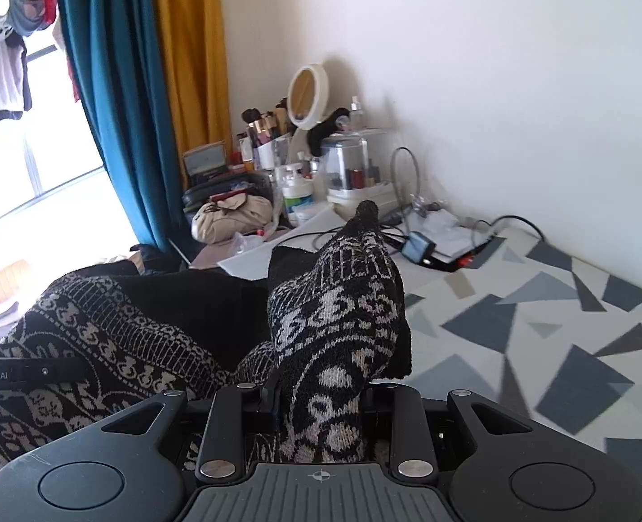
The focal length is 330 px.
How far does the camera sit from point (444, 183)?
2.595ft

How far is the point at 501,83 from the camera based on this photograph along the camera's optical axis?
1.827 ft

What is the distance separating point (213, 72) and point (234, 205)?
24.42 inches

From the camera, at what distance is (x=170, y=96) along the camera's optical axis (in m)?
1.09

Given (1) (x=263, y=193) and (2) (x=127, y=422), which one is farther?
(1) (x=263, y=193)

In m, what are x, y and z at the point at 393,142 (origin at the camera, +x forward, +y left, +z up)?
(0.874, -0.199, 0.327)

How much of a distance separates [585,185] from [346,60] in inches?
29.40

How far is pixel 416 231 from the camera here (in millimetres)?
767

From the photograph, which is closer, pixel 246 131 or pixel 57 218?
pixel 246 131

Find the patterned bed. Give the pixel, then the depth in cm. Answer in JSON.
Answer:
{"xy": [559, 336], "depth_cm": 42.6}

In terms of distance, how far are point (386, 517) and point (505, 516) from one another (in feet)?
0.07

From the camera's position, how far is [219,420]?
0.07 meters

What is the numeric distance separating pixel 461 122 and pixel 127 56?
3.681 ft

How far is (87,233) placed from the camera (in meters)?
2.26

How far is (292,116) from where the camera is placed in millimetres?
1050

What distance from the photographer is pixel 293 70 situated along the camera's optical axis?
111.9 cm

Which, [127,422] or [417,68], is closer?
[127,422]

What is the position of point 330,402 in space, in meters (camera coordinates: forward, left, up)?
(0.084, -0.003, -0.037)
